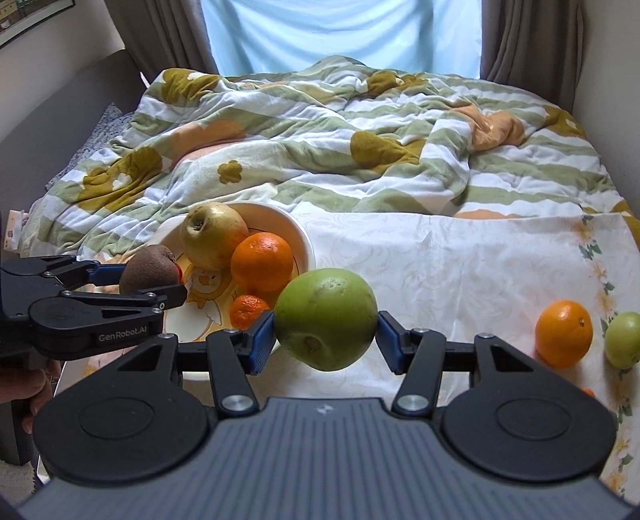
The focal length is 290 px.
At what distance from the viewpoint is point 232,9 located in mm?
1053

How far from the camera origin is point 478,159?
2.114ft

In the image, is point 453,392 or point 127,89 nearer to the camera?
point 453,392

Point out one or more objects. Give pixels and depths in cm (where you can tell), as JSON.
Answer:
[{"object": "bowl", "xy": [306, 240], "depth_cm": 26.8}, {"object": "kiwi", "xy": [148, 272]}, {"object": "small green fruit", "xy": [622, 340]}, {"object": "green apple", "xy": [326, 318], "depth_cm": 11.7}, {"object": "rumpled striped floral blanket", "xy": [320, 152], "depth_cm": 66.7}, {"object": "pale patterned cloth", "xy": [460, 272], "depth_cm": 26.0}]

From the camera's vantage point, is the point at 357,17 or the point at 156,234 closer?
the point at 156,234

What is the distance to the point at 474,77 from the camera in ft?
3.716

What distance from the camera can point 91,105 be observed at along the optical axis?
0.921m

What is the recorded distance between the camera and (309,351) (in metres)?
0.121

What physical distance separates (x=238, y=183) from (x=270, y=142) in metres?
0.126

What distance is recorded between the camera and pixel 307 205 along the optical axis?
0.597m

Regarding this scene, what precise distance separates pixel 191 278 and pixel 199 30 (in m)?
1.309

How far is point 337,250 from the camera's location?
0.298 meters

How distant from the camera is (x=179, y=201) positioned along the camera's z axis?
26.25 inches

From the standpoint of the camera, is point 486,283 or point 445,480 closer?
point 445,480

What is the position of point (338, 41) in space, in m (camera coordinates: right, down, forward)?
(0.072, -0.940, 1.138)

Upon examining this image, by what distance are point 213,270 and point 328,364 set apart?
0.212 meters

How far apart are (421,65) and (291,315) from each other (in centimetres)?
142.7

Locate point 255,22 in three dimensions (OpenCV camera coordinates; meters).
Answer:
(-0.323, -1.068, 1.108)
